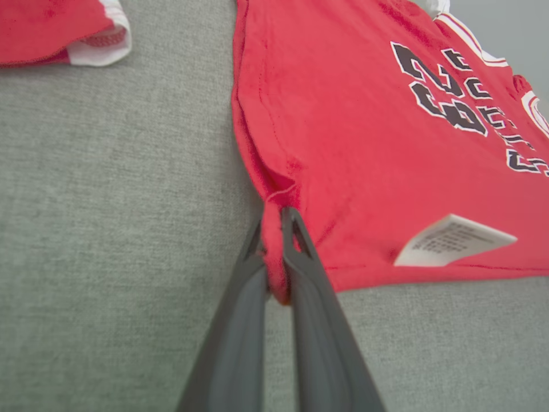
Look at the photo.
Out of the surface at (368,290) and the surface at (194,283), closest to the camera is the surface at (194,283).
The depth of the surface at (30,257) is 4 inches.
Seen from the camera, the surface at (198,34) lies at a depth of 6 inches.
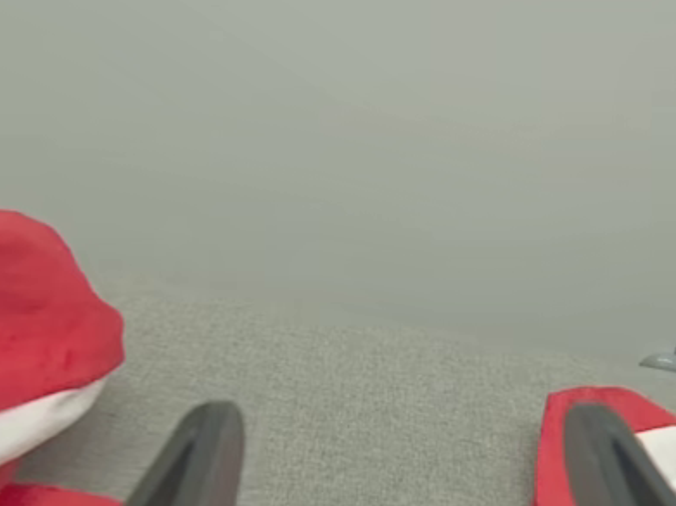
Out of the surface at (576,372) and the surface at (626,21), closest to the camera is the surface at (576,372).
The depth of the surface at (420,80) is 25 inches.
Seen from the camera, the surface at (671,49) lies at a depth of 24 inches.
